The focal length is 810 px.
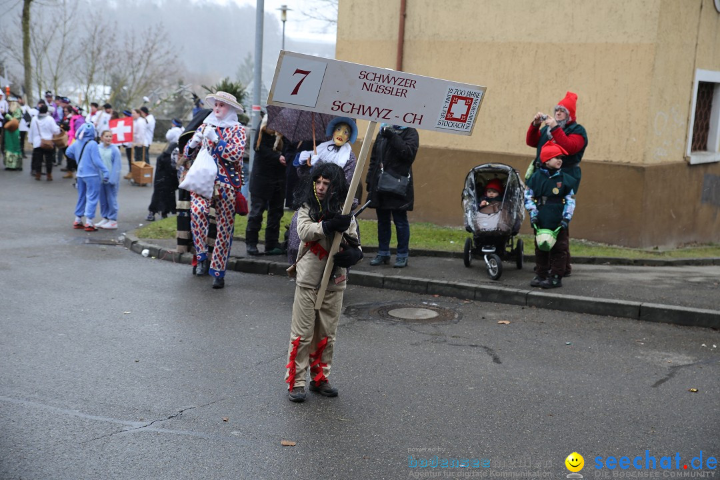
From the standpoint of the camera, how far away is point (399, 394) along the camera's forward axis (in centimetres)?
588

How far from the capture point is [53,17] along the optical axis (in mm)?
40219

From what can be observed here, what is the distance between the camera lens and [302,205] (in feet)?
19.4

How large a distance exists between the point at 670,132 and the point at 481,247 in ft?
14.9

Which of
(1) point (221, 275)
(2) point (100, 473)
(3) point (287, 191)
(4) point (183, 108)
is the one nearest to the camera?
(2) point (100, 473)

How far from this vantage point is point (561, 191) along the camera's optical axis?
9.05m

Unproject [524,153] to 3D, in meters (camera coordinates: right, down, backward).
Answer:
(2.66, -1.40, -13.05)

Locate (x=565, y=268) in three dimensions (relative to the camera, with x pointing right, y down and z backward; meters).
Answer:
(2.39, 0.33, -9.35)

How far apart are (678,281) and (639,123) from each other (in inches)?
122

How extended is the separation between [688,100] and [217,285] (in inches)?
322

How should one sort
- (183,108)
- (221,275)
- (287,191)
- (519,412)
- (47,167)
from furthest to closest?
1. (183,108)
2. (47,167)
3. (287,191)
4. (221,275)
5. (519,412)

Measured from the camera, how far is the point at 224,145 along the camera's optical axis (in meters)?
9.43

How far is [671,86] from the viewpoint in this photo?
40.5ft

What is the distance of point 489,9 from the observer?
43.3 feet

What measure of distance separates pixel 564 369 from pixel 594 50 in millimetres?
7196

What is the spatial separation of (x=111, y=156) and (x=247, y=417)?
9.44 meters

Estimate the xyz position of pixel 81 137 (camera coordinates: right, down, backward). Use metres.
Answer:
(-4.73, -1.74, -13.70)

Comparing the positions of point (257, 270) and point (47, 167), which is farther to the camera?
point (47, 167)

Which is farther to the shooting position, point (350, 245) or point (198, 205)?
point (198, 205)

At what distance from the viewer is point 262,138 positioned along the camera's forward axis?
11070 millimetres

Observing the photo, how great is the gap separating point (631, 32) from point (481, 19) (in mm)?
2510

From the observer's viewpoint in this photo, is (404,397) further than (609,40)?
No

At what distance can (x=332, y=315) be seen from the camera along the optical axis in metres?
5.87
